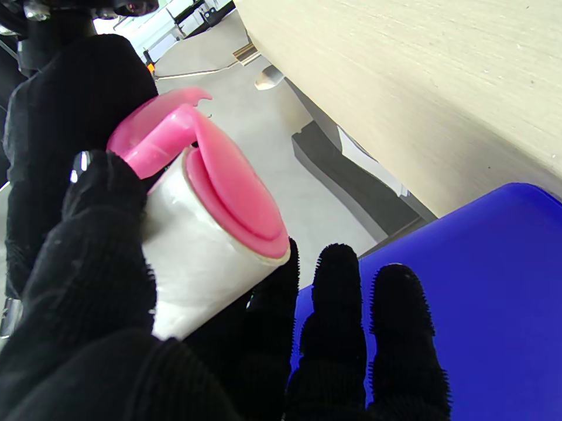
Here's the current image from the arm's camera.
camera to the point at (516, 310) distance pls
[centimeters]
about 23.6 cm
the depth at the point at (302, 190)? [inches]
about 28.5 in
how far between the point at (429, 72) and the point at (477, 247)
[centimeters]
about 15.4 cm
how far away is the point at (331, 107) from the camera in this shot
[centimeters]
about 59.1 cm
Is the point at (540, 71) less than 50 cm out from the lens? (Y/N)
Y
